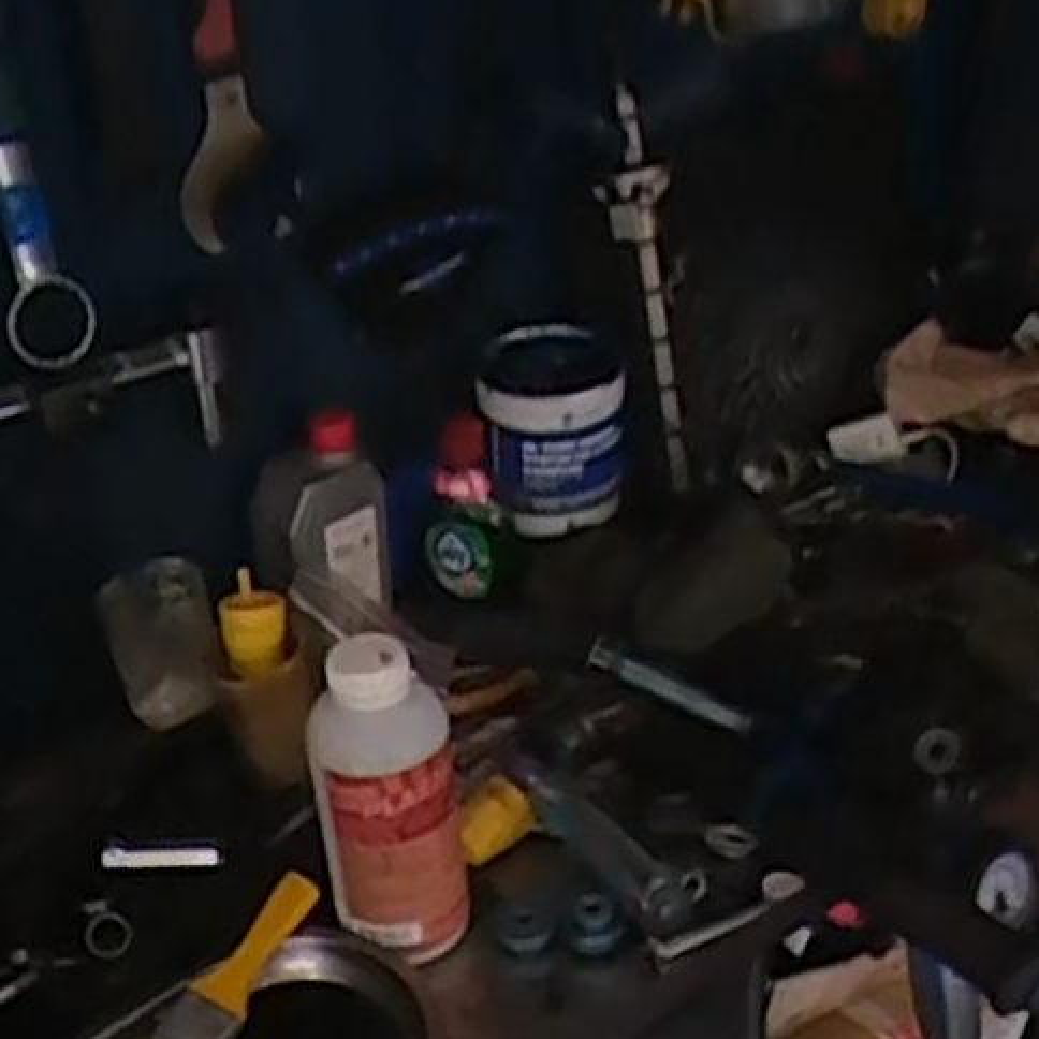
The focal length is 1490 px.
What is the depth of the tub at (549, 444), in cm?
103.6
